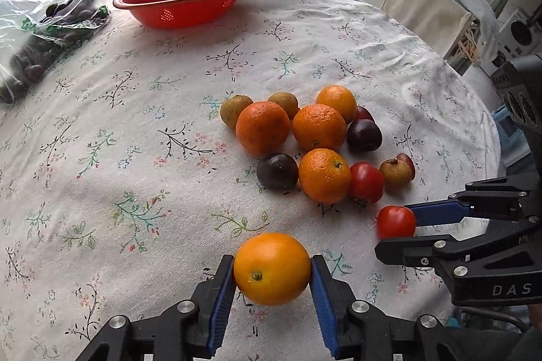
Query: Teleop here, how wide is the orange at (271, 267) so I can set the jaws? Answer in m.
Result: The orange at (271, 267) has a width of 0.037 m.
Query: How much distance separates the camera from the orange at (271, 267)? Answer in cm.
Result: The z-distance from the camera to the orange at (271, 267) is 10.1 cm.
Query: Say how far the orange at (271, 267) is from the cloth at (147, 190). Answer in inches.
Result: The orange at (271, 267) and the cloth at (147, 190) sit about 4.2 in from each other.
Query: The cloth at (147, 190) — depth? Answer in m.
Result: Looking through the camera, the cloth at (147, 190) is about 0.149 m away.
